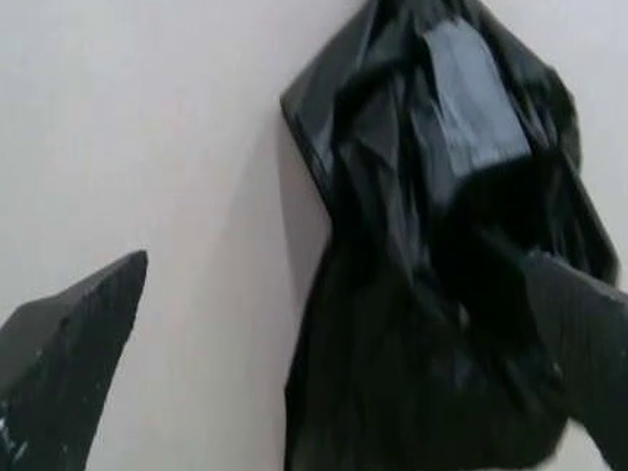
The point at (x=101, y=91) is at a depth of 32cm.
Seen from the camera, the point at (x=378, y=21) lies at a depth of 38cm.
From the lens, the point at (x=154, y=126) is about 34cm away.
